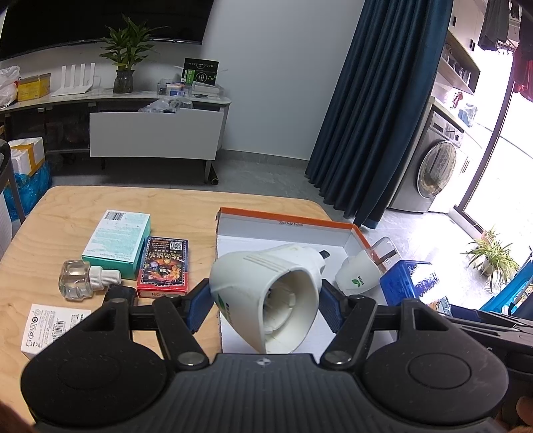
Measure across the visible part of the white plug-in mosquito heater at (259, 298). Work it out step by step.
Physical span ≈ 5.5 cm
Endpoints: (214, 298), (318, 298)
Apparent span = 318 - 214 = 104 px
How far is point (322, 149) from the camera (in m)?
1.551
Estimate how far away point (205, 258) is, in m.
0.331
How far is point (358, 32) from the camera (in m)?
1.123
